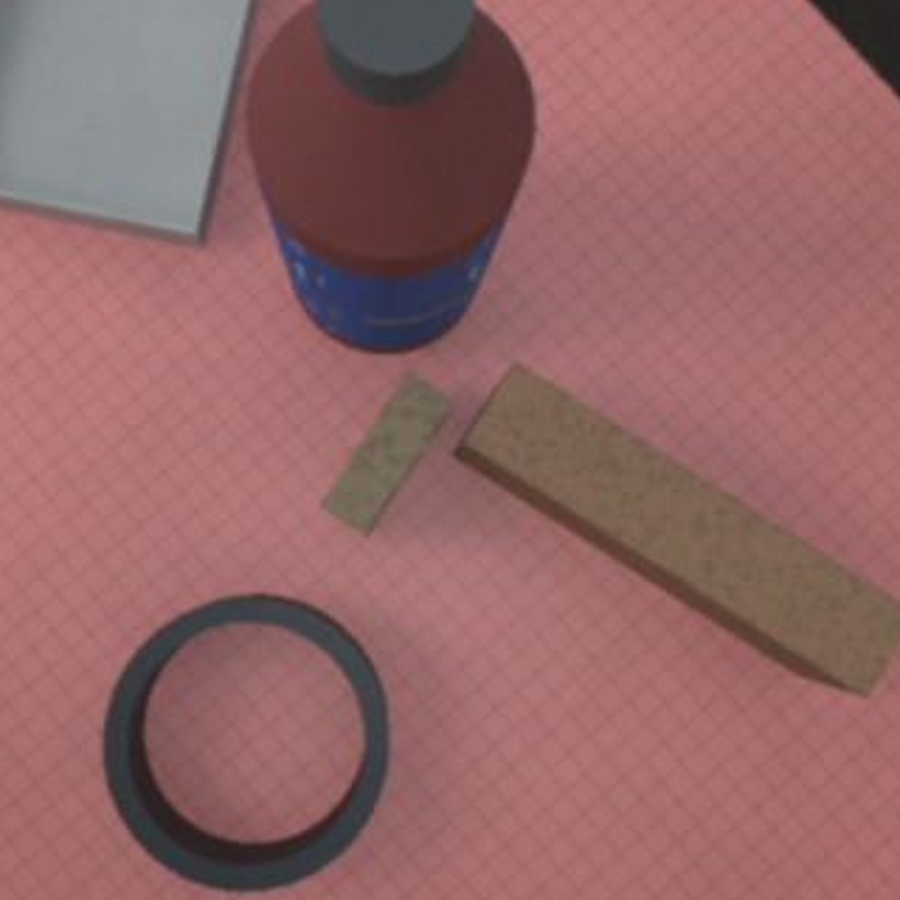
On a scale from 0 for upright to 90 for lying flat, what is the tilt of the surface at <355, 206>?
33°
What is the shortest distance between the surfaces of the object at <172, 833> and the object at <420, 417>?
30 mm
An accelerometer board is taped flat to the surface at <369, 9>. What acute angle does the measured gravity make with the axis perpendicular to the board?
0°
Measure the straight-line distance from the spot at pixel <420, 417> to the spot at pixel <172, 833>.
155 mm
